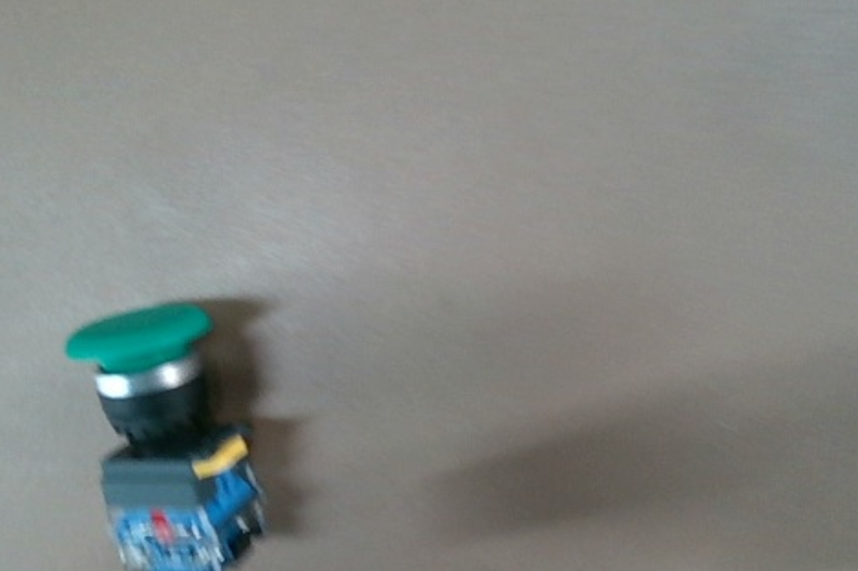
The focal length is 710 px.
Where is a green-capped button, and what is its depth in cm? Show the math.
Location: (134, 342)
Edges: (72, 358), (211, 320)
Size in the image = √((211 - 72)² + (358 - 320)²) = 144 px
Actual size ≈ 3.9 cm
Distance from the camera = focal length × actual size / size in the image = 710 × 3.9 / 144 = 19.2 cm
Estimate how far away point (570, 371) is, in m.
0.181
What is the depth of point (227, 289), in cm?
20.4
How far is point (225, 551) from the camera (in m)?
0.205
